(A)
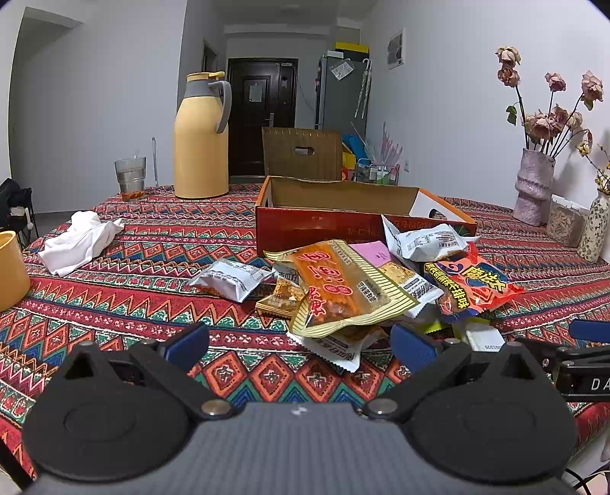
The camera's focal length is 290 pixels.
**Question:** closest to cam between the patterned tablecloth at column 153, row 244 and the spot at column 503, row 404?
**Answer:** spot at column 503, row 404

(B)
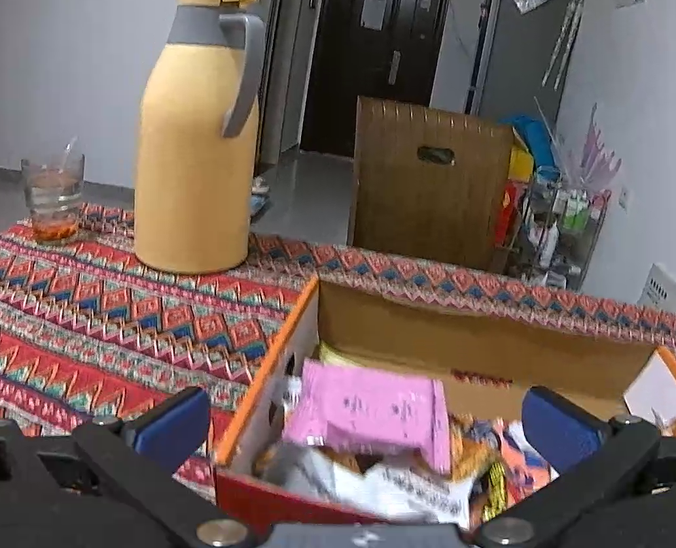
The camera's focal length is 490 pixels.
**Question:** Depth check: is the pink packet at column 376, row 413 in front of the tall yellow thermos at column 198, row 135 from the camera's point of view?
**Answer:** Yes.

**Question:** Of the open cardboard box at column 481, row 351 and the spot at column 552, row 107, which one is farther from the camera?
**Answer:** spot at column 552, row 107

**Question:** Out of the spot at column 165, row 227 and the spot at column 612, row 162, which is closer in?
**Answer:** spot at column 165, row 227

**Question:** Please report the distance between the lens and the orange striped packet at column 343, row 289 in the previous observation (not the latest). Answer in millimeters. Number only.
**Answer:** 233

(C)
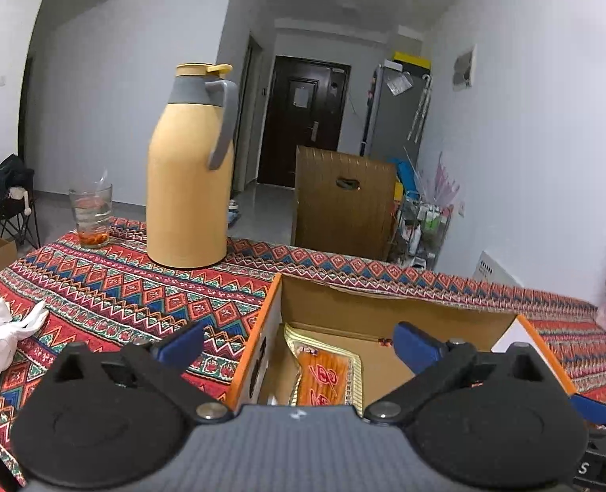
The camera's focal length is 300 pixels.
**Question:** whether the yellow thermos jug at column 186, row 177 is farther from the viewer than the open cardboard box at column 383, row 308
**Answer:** Yes.

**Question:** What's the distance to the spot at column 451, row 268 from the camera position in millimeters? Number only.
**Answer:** 1720

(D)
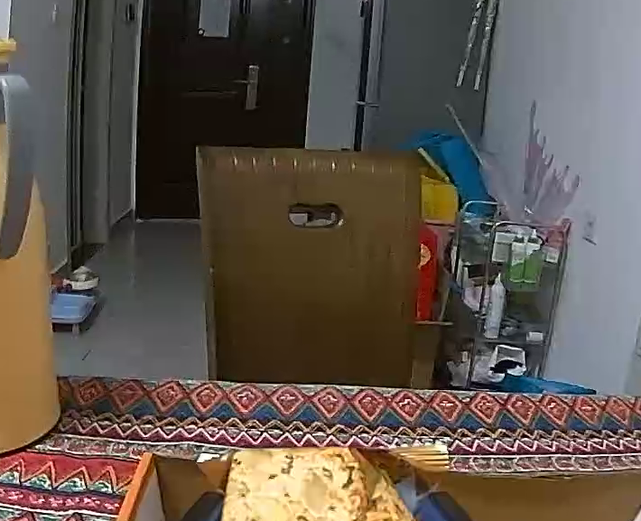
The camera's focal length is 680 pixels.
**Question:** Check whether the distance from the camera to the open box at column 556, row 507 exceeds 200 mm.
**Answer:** Yes.

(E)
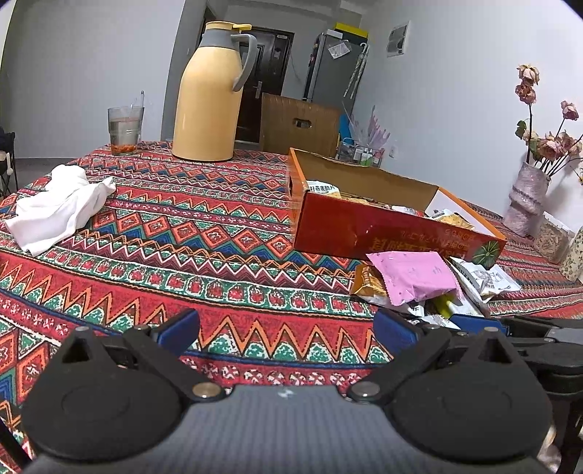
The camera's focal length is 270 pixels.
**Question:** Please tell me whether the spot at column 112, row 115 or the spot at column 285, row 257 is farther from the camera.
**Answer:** spot at column 112, row 115

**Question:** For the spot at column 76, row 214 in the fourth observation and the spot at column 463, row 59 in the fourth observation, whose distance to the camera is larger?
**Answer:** spot at column 76, row 214 in the fourth observation

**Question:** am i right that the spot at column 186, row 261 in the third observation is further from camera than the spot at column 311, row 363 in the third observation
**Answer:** Yes.

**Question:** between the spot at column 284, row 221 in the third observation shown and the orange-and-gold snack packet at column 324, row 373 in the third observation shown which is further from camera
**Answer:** spot at column 284, row 221 in the third observation shown

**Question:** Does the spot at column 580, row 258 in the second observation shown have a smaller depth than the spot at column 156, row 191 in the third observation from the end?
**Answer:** No.

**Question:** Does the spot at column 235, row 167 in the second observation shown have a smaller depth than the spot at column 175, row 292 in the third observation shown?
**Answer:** No.

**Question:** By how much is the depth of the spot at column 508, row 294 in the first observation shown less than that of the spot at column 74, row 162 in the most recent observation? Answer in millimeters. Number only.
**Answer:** 200

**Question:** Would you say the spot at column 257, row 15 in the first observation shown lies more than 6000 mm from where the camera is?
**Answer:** No.

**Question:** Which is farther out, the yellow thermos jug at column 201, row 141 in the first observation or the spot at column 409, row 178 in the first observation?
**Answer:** spot at column 409, row 178 in the first observation

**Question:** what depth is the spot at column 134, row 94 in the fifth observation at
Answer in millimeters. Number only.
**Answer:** 2076

